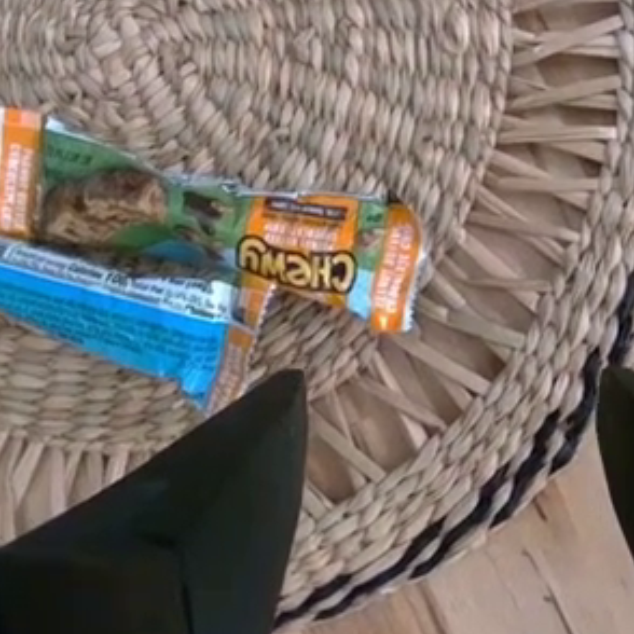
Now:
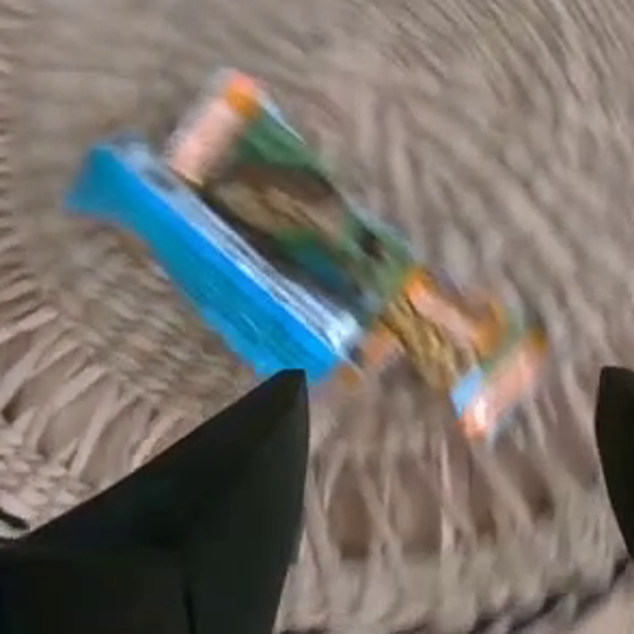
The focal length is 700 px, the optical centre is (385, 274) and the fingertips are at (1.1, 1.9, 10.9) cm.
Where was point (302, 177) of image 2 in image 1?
[110, 176]
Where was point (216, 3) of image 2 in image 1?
out of view
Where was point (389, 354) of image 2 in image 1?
[268, 298]
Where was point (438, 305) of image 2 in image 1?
[290, 230]
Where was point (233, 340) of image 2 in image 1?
[121, 358]
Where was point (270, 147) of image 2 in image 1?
[70, 164]
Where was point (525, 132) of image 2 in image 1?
[308, 21]
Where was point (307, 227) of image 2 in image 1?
[135, 219]
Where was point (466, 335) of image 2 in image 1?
[330, 243]
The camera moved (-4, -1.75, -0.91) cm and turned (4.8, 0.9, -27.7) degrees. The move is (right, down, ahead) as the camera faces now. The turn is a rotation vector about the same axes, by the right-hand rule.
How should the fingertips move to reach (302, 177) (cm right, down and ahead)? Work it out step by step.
Match in image 1: (110, 176)
Lens distortion: small
With the camera's turn undone = (110, 176) rotated by (-4.8, -0.9, 27.7) degrees = (165, 115)
Disparity in x = 165 - 302 = -137 px
Pixels from centre = 165 - 385 = -220 px
Depth = (focal length * move right - pixels from centre * move ahead) / disparity = (700 * (-4) - (-220) * (-0.91)) / (-137) = (-2800 - 200.2) / (-137) = -3000.2 / (-137) = 21.9 cm
Right of the camera = (x - centre x) * depth / focal length = (302 - 385) * 21.9 / 700 = -2.6 cm
Down from the camera = (y - centre y) * depth / focal length = (177 - 274) * 21.9 / 700 = -3.0 cm
From the fingertips = (right, down, depth) - fingertips = (-2.6, -3.0, 21.9) - (1.1, 1.9, 10.9) = (-3.7, -4.9, 11.0) cm
If I closed now, would that point be between the fingertips? no
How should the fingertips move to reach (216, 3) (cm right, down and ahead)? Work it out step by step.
Match in image 1: out of view, so can't triangulate
Estimated depth: about 26.1 cm
Right of the camera = (x - centre x) * depth / focal length = (216 - 385) * 26.1 / 700 = -6.3 cm
Down from the camera = (y - centre y) * depth / focal length = (3 - 274) * 26.1 / 700 = -10.1 cm
From the fingertips = (right, down, depth) - fingertips = (-6.3, -10.1, 26.1) - (1.1, 1.9, 10.9) = (-7.4, -12.0, 15.2) cm
If I closed now, would that point be between the fingertips? no
